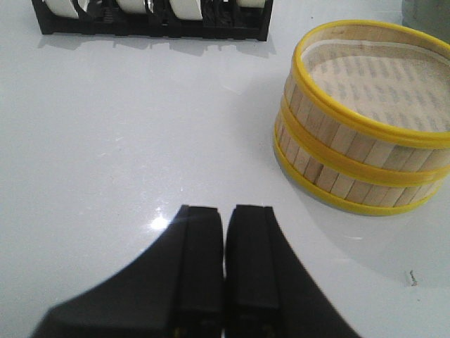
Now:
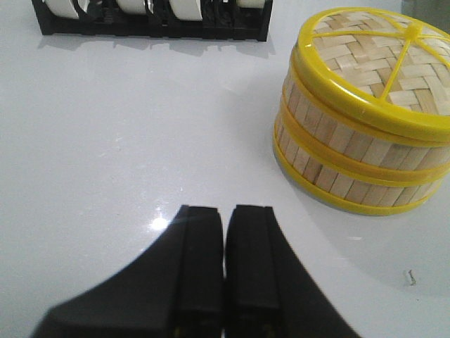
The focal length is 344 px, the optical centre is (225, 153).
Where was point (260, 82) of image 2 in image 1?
[260, 82]
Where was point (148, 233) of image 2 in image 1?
[148, 233]
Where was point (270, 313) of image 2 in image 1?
on the gripper
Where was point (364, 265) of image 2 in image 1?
[365, 265]
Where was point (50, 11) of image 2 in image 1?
[50, 11]
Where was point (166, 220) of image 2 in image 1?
[167, 220]
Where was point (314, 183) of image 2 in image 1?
[315, 183]
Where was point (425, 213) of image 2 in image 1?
[426, 214]
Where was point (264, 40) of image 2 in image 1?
[265, 40]
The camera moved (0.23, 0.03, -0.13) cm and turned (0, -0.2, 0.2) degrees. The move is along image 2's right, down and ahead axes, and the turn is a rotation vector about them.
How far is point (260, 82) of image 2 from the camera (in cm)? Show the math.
In image 1: (260, 82)
Lens distortion: small
With the camera's turn undone = (260, 82) rotated by (0, 0.2, -0.2) degrees = (261, 82)
Parallax in x = 261 - 260 = 1 px, too small to triangulate
Depth by eye ≈ 56.6 cm
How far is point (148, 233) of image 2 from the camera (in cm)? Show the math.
In image 1: (148, 233)
Lens distortion: small
With the camera's turn undone = (148, 233) rotated by (0, 0.2, -0.2) degrees = (150, 233)
Parallax in x = 150 - 148 = 2 px, too small to triangulate
Depth by eye ≈ 36.0 cm
